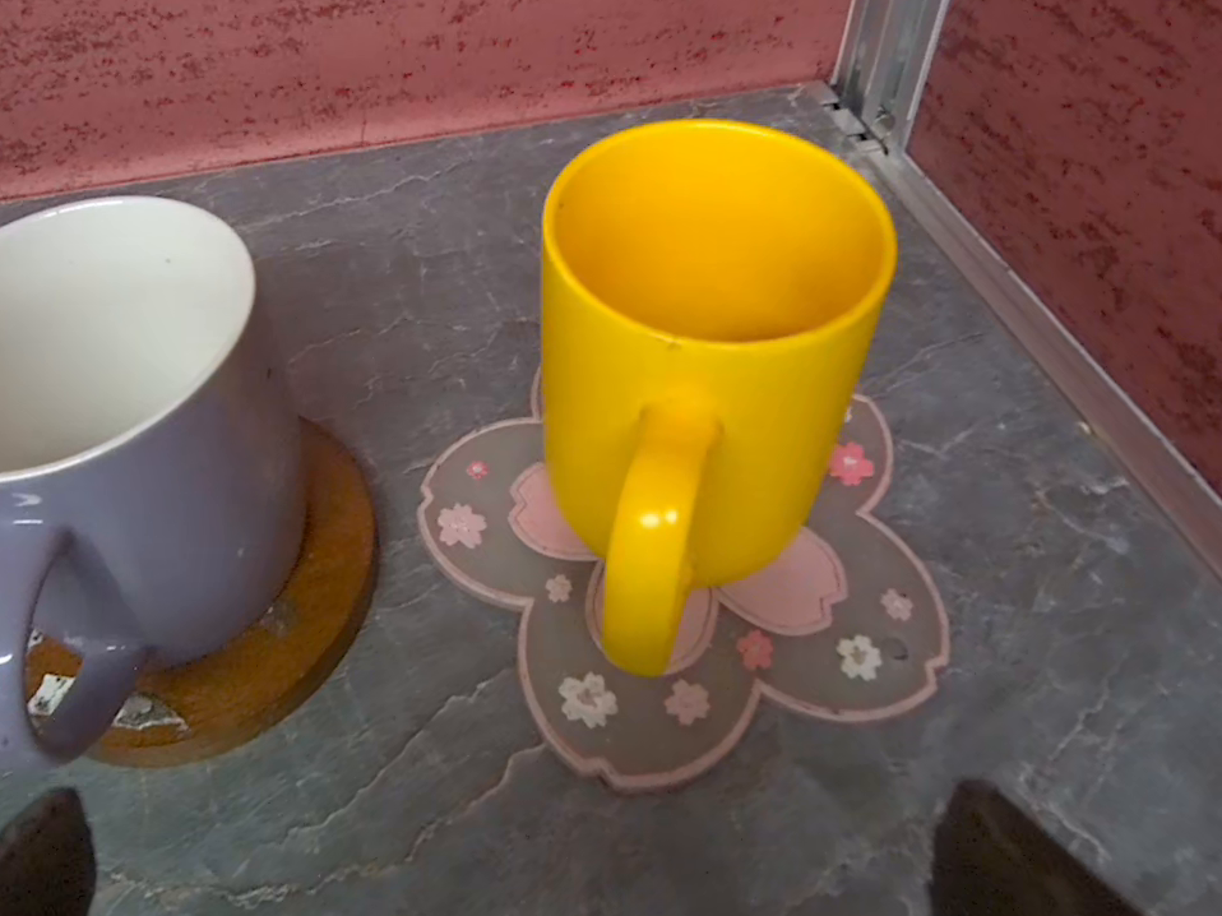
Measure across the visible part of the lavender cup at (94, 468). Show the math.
Actual span: about 11.2 cm
Endpoints: (17, 220), (157, 670)
Span in the image = sqrt((157 - 17)^2 + (670 - 220)^2) = 471 px
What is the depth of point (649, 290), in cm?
25.0
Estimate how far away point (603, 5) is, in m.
0.430
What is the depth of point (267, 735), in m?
0.228
